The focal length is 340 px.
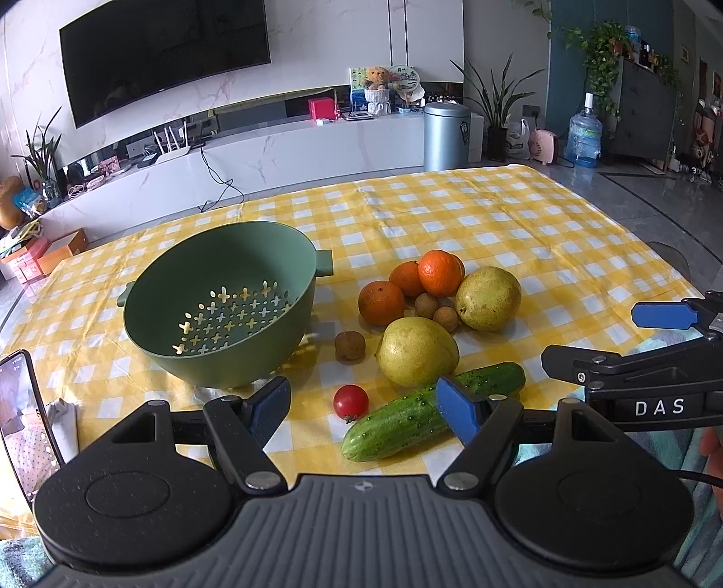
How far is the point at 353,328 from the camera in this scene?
34.3 cm

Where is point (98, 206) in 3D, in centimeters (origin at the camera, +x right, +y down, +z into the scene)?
(-150.1, -54.2, 141.9)

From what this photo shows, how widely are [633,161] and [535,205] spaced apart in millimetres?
3018

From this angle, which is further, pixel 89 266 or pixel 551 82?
pixel 551 82

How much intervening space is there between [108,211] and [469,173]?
6.117 feet

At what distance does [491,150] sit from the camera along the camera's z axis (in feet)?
6.262

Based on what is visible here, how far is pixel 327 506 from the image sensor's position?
0.171 ft

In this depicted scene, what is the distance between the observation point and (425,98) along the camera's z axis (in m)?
1.771

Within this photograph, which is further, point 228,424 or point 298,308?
point 298,308

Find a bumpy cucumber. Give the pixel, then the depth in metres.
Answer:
(406, 418), 0.225 metres

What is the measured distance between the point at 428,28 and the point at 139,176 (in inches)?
73.59

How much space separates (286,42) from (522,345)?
1.913 meters

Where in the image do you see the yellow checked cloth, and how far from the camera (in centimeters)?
(452,212), 52.7 centimeters

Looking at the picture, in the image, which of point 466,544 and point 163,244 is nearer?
point 466,544

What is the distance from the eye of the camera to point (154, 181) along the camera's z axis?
1.466 metres

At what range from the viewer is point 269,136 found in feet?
5.036

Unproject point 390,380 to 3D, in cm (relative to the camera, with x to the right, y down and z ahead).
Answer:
(2.4, 6.9, 29.3)

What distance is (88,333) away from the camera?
356 mm

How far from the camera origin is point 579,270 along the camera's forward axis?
39.6 cm
